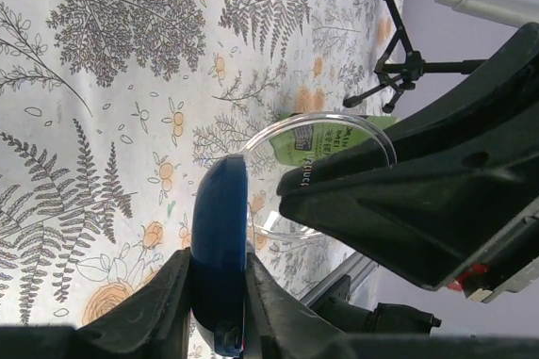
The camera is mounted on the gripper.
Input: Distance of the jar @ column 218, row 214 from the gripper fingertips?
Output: 0.023 meters.
